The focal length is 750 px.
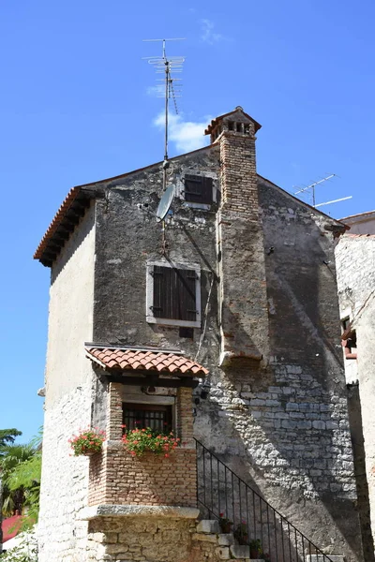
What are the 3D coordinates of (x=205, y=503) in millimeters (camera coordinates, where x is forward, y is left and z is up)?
(14266, -350, -4263)

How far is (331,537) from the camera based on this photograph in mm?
15000

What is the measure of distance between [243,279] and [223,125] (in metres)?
3.73

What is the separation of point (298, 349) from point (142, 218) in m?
4.41

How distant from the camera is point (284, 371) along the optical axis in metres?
15.8

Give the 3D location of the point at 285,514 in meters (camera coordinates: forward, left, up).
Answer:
(14.77, -1.94, -4.64)

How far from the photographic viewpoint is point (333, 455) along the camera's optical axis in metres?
15.5

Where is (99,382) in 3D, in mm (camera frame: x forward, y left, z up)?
(14273, 1679, -1949)

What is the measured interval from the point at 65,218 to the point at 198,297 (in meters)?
3.75

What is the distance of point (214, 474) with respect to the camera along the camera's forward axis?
47.6ft

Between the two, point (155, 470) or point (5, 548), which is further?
point (5, 548)

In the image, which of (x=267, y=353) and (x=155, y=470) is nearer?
(x=155, y=470)

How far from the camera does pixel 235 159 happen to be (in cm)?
1680

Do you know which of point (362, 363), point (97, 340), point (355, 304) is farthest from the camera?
point (355, 304)

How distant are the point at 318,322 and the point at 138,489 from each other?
6.02 m

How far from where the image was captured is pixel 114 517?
1255 centimetres

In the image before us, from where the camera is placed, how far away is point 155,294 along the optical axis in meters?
15.4

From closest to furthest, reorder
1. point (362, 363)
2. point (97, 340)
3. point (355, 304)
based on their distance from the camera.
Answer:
1. point (362, 363)
2. point (97, 340)
3. point (355, 304)

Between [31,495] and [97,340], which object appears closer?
[97,340]

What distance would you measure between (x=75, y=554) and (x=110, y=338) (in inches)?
163

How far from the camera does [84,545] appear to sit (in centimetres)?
1338

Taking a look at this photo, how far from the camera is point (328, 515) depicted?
15.1 metres

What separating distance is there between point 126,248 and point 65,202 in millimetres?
1953
